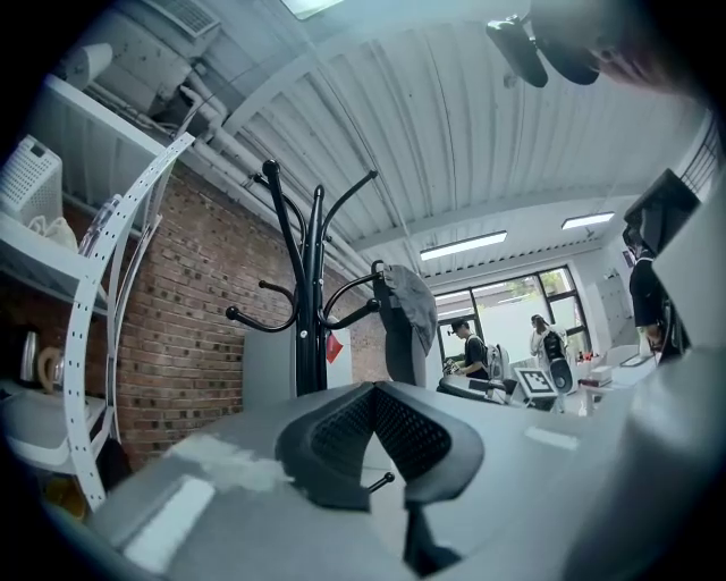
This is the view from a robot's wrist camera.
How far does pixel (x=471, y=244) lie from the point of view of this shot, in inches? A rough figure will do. 76 in
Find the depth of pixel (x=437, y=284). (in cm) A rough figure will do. 350 cm
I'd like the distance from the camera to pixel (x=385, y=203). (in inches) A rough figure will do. 71 in
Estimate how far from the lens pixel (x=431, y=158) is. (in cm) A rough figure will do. 127 cm
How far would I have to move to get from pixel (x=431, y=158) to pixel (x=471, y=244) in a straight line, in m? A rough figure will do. 1.15 m
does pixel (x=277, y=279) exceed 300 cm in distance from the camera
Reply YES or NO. NO
